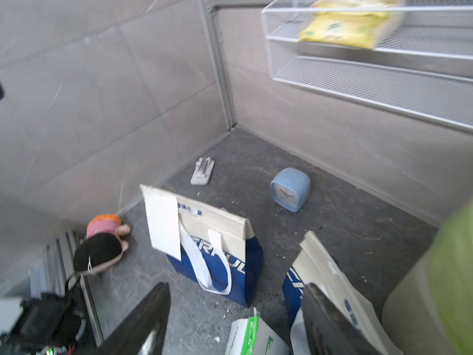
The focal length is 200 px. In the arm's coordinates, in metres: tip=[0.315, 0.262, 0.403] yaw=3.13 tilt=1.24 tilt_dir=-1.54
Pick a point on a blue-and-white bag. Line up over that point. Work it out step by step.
Blue-and-white bag: at (208, 242)
Going straight down, the gripper lands at: (259, 337)
Gap right in the image ≈ -0.083 m
Gap up in the image ≈ 0.133 m
Image right, in the arm's axes = (cos(yaw), sin(yaw)) = (cos(3.13), sin(3.13)) = (-1.000, 0.012)
Image up, in the arm's axes = (-sin(yaw), cos(yaw)) = (-0.012, -1.000)
Move = gap right × image right + gap up × image up = -0.083 × (-1.000, 0.012) + 0.133 × (-0.012, -1.000) = (0.081, -0.134) m
Goal = tip + move = (0.315, 0.262) + (0.081, -0.134) = (0.396, 0.128) m
Distance to move = √(0.081² + (-0.134)²) = 0.157 m
Lined up already (within 0.02 m)? 0.157 ≥ 0.02, so no
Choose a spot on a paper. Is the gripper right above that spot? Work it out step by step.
Paper: at (161, 203)
Going straight down, the gripper lands at: (259, 337)
Gap right in the image ≈ -0.151 m
Gap up in the image ≈ 0.170 m
Image right, in the arm's axes = (cos(yaw), sin(yaw)) = (cos(3.13), sin(3.13)) = (-1.000, 0.012)
Image up, in the arm's axes = (-sin(yaw), cos(yaw)) = (-0.012, -1.000)
Move = gap right × image right + gap up × image up = -0.151 × (-1.000, 0.012) + 0.170 × (-0.012, -1.000) = (0.149, -0.172) m
Goal = tip + move = (0.315, 0.262) + (0.149, -0.172) = (0.464, 0.090) m
Distance to move = √(0.149² + (-0.172)²) = 0.228 m
Lined up (within 0.02 m)? 0.228 ≥ 0.02, so no
